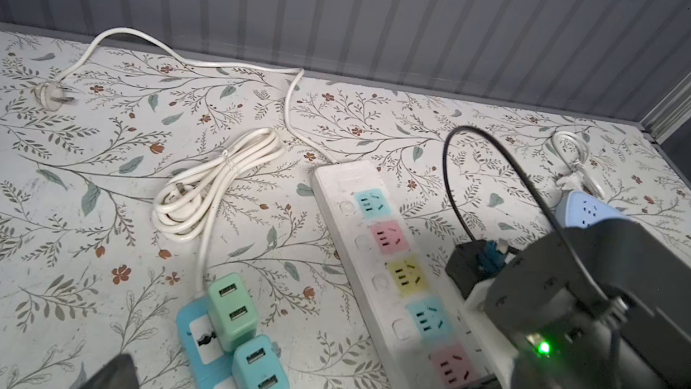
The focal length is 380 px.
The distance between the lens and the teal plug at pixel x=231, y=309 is 26.9 centimetres.
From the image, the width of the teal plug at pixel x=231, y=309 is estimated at 3.2 centimetres.
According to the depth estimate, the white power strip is 33.2 centimetres from the camera.
